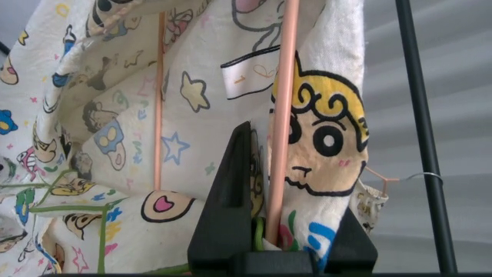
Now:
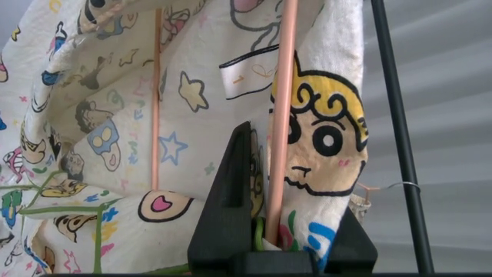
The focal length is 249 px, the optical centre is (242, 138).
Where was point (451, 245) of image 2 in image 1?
[476, 240]
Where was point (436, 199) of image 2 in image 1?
[460, 192]
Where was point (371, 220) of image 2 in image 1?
[388, 213]
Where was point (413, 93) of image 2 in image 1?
[436, 80]
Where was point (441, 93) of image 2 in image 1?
[467, 79]
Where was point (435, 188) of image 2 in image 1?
[459, 181]
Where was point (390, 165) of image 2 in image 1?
[410, 156]
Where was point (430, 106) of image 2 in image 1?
[455, 93]
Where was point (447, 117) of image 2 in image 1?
[473, 105]
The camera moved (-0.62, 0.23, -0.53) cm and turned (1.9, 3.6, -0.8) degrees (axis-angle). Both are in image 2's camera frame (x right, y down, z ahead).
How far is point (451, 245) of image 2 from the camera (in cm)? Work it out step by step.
Same point in image 1: (476, 240)
Lens distortion: too large to triangulate
Depth by eye: about 86.1 cm
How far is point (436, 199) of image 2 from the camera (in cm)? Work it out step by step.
Same point in image 1: (460, 192)
Lens distortion: too large to triangulate
Depth by eye: about 91.5 cm
